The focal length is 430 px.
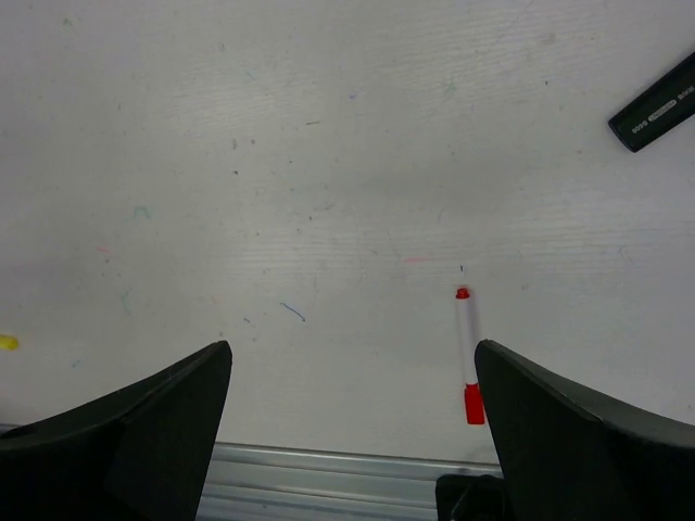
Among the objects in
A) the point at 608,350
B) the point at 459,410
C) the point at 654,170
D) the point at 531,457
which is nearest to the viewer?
the point at 531,457

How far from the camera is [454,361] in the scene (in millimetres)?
317

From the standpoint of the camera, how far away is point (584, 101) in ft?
0.799

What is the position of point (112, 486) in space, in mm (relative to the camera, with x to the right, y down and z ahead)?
(-44, 40, 76)

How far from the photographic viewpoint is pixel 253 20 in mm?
279

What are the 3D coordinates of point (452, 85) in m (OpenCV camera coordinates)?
(0.059, -0.111, 0.260)

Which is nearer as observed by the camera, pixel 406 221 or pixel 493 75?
pixel 493 75

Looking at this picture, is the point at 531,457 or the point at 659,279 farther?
the point at 659,279

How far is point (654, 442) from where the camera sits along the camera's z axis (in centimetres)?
6.3

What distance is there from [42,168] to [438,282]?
0.348 m

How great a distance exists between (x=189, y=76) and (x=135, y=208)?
11.9 cm

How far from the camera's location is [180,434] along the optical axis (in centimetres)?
10.5

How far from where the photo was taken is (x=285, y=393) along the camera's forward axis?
0.370 metres

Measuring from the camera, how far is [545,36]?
23.9 centimetres

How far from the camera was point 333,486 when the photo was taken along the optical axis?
15.21 inches

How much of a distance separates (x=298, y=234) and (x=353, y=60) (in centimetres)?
12.5

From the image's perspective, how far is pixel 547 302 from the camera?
285 mm

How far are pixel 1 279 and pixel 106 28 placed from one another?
0.278 metres

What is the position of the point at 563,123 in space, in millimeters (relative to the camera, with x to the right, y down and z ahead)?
(122, -85, 250)

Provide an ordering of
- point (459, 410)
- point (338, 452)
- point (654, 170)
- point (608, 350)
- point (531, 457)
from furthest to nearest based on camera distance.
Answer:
1. point (338, 452)
2. point (459, 410)
3. point (608, 350)
4. point (654, 170)
5. point (531, 457)

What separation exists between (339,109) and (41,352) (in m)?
0.403

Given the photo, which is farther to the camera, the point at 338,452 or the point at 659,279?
the point at 338,452
